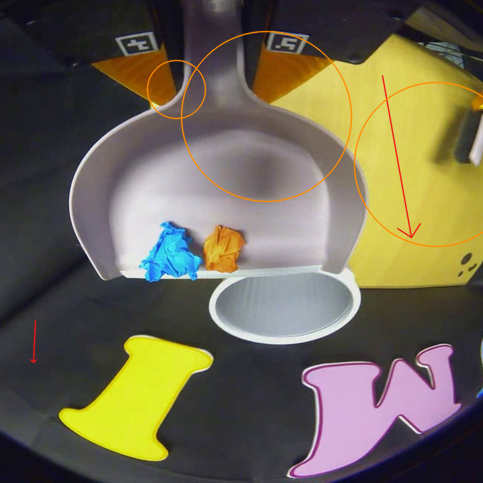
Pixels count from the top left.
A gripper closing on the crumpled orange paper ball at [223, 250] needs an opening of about 2.9 cm.
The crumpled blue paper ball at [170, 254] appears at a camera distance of 17.6 cm.
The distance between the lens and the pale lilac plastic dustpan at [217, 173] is 16.8 cm.
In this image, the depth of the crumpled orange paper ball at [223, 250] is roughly 17.8 cm.
